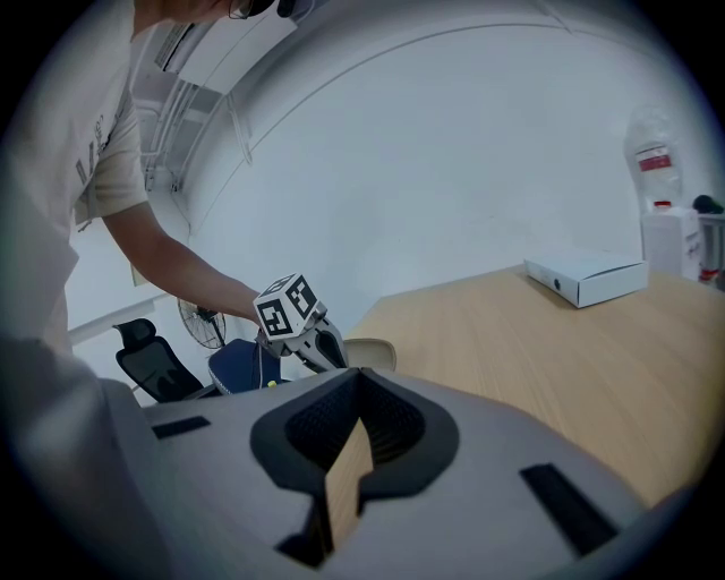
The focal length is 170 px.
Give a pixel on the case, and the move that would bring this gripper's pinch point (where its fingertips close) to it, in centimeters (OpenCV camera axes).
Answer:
(373, 354), offset (2.6, 7.9, 21.5)

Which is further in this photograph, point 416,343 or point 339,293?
point 339,293

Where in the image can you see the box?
(586, 279)

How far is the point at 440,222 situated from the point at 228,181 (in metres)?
1.771

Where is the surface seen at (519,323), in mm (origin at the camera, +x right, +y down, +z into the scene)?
(315, 75, 271)

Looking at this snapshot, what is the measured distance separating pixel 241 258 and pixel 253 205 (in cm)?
49.1

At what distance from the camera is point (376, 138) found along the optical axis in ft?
2.261

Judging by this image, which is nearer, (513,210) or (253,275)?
(513,210)

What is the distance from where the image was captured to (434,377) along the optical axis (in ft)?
0.795

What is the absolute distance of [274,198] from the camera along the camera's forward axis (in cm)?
101.2

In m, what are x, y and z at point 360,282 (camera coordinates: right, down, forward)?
(-0.016, -0.022, 0.931)

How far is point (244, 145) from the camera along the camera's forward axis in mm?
984

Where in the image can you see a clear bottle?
(655, 193)

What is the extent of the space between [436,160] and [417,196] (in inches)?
7.51

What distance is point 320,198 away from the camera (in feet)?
2.921

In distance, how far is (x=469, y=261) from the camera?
2.271ft

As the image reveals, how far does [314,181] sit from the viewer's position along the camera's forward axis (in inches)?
34.43

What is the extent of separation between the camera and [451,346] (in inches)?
11.98

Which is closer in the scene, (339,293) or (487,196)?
(487,196)

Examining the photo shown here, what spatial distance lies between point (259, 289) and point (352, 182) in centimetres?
111.6
